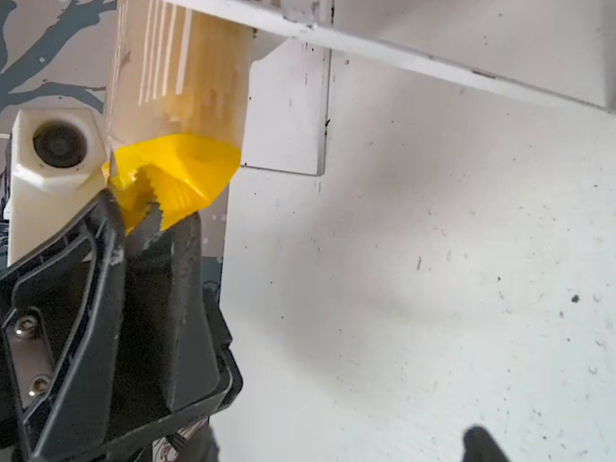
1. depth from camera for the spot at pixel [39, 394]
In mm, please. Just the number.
168
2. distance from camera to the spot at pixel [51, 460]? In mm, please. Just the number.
167
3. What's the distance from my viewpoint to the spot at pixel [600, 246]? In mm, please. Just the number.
214
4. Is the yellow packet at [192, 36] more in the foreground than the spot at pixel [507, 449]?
yes
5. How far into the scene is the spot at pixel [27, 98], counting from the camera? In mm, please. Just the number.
670
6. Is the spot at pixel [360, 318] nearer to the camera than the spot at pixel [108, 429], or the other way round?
spot at pixel [108, 429]
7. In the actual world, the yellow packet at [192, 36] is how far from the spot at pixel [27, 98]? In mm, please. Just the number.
634
